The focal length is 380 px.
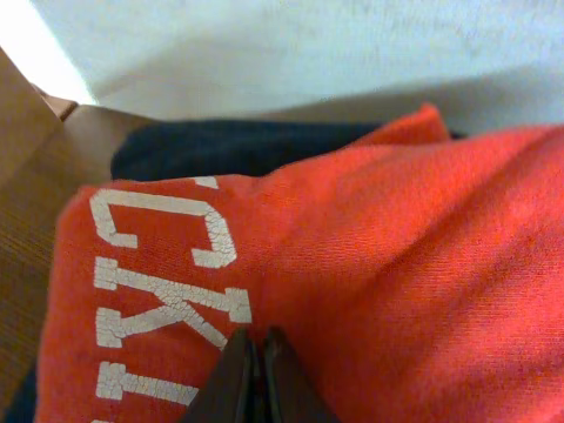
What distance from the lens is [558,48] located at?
0.16m

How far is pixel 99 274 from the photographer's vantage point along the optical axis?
10.3 centimetres

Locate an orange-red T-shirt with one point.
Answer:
[415,235]

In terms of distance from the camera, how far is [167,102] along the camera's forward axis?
0.980 feet

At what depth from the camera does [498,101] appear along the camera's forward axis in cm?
19.1

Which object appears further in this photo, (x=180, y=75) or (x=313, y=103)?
(x=180, y=75)

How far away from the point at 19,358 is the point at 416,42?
0.28 meters

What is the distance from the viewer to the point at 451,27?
0.17 m

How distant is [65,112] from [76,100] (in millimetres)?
16

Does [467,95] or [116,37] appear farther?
[116,37]

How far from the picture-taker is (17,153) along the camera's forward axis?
309mm

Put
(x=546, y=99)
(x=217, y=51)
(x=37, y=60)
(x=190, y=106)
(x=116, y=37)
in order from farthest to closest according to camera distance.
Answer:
(x=37, y=60), (x=190, y=106), (x=116, y=37), (x=217, y=51), (x=546, y=99)

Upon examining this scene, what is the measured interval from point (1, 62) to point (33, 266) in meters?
0.16

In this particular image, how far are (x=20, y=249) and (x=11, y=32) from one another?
17.2 centimetres

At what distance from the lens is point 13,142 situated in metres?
0.30

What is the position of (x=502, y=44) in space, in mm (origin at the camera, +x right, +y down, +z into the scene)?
(95, -72, 169)

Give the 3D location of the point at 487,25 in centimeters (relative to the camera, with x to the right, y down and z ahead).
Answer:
(8.6, -7.9, 16.5)

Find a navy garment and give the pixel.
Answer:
(214, 153)

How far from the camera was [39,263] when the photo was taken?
257 millimetres

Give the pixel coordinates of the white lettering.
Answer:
(167, 293)
